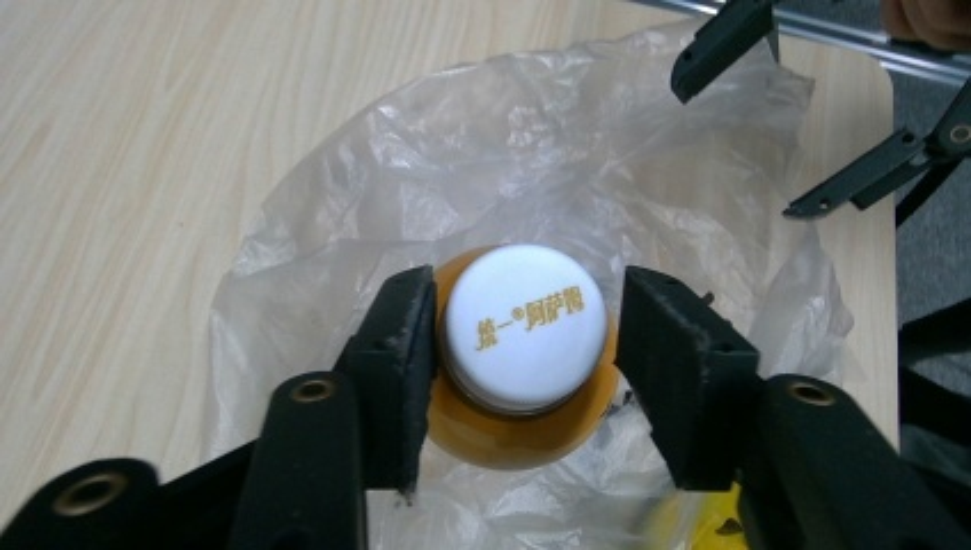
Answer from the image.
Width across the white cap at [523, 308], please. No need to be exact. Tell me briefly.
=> About 29 millimeters.
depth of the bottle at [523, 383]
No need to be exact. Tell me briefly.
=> It's roughly 85 millimeters from the lens.
